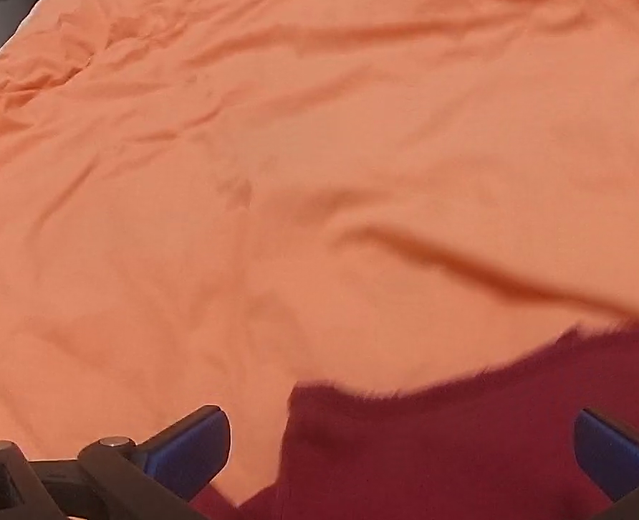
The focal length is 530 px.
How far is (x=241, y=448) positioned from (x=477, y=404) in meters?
0.107

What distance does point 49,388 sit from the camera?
0.269 metres

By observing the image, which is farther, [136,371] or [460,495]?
[136,371]

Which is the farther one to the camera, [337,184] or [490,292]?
[337,184]

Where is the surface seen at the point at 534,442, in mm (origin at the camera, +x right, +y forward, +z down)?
(80, 182, 69)

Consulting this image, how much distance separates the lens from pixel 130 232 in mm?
385

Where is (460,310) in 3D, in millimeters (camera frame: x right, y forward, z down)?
(73, 271, 26)

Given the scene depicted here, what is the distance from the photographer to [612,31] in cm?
55.5

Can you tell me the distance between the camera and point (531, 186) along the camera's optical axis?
1.117 feet

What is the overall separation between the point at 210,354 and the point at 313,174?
0.155 meters

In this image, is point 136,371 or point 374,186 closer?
point 136,371

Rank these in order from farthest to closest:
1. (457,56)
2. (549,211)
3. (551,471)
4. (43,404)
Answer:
(457,56), (549,211), (43,404), (551,471)

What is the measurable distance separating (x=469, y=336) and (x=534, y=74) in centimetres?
35.6

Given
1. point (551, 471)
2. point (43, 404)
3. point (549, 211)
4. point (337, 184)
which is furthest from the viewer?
point (337, 184)

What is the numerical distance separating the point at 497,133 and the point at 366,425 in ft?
0.941

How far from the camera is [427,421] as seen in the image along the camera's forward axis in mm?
206

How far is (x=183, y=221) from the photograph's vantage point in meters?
0.383

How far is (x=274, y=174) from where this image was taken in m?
0.384

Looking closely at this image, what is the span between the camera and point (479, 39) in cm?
59.0

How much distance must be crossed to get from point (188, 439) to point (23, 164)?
533 millimetres

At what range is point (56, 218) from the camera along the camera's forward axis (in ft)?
1.387

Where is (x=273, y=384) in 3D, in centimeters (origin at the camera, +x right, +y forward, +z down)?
(-2.4, 26.1, 6.1)

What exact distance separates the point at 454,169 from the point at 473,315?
138 mm
